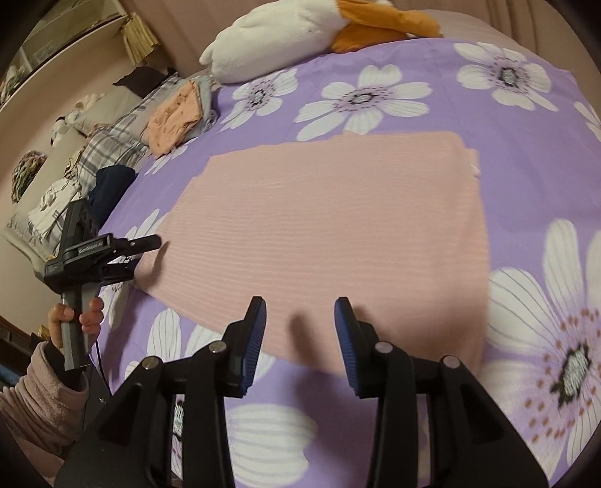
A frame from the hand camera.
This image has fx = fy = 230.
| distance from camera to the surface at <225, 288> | 0.206 m. |
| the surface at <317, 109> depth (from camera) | 0.359 m. |
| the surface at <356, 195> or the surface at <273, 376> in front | The surface at <273, 376>. |
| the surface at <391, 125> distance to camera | 0.258 m. |
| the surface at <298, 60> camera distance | 0.435 m. |
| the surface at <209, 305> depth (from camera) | 0.202 m. |
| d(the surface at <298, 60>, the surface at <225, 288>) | 0.551 m. |
